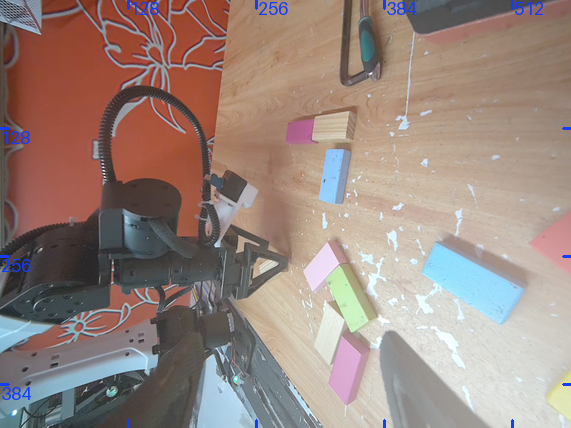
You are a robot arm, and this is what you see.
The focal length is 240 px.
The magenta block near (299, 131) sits 34 centimetres from the camera.
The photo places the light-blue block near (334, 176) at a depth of 28 centimetres.
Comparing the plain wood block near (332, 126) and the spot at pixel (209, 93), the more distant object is the spot at pixel (209, 93).
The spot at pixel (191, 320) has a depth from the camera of 47 centimetres.
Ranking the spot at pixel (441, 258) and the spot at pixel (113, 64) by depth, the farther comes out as the spot at pixel (113, 64).
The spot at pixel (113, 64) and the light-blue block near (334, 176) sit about 61 centimetres from each other.
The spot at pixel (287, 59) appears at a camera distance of 40 centimetres.
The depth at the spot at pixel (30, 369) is 34 centimetres.
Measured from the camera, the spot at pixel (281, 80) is 42 centimetres away.
